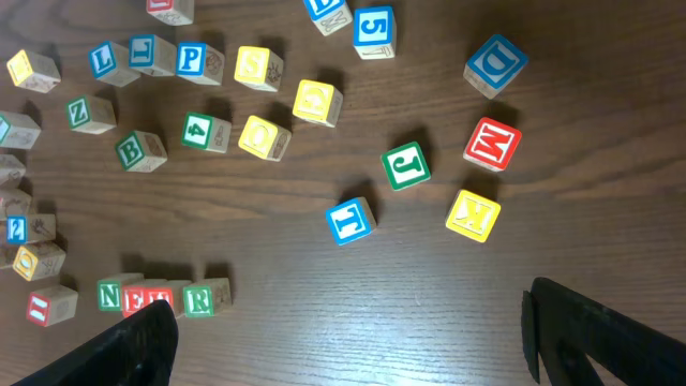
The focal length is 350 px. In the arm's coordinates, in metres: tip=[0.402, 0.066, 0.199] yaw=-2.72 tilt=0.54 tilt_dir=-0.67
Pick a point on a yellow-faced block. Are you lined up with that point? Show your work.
Yellow-faced block: at (475, 210)
Going straight down, the gripper lands at: (405, 243)
Gap right in the picture ≈ 0.052 m
Gap up in the picture ≈ 0.029 m
Picture right, in the arm's axes = (cos(yaw), sin(yaw)) = (cos(-2.72), sin(-2.72)) = (-0.912, -0.409)
Picture up, in the arm's axes = (-sin(yaw), cos(yaw)) = (0.409, -0.912)
Move = gap right · picture right + gap up · picture up = 0.052 · (-0.912, -0.409) + 0.029 · (0.409, -0.912) = (-0.036, -0.048) m
New position = tip + move = (0.402, 0.066) + (-0.036, -0.048) = (0.366, 0.018) m
Distance to move = √((-0.036)² + (-0.048)²) = 0.060 m
Lined up (within 0.02 m)? 0.060 ≥ 0.02, so no
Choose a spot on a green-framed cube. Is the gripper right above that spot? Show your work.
Green-framed cube: at (403, 161)
Going straight down, the gripper lands at: (405, 243)
Gap right in the picture ≈ 0.001 m
Gap up in the picture ≈ 0.065 m
Picture right, in the arm's axes = (cos(yaw), sin(yaw)) = (cos(-2.72), sin(-2.72)) = (-0.912, -0.409)
Picture up, in the arm's axes = (-sin(yaw), cos(yaw)) = (0.409, -0.912)
Move = gap right · picture right + gap up · picture up = 0.001 · (-0.912, -0.409) + 0.065 · (0.409, -0.912) = (0.026, -0.060) m
New position = tip + move = (0.402, 0.066) + (0.026, -0.060) = (0.428, 0.006) m
Distance to move = √(0.026² + (-0.060)²) = 0.065 m
Lined up (within 0.02 m)? 0.065 ≥ 0.02, so no
